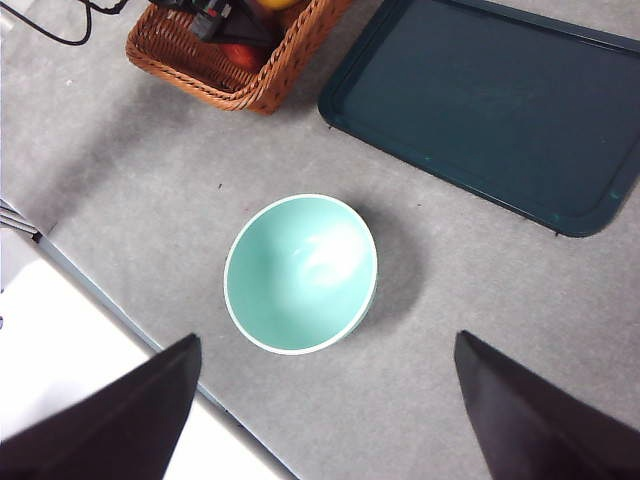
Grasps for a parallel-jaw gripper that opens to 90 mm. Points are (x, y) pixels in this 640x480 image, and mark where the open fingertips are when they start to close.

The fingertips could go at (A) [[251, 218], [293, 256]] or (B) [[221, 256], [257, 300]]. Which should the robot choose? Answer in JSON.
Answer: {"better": "A", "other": "finger_hits_object"}

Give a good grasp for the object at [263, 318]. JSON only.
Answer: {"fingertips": [[258, 356], [292, 303]]}

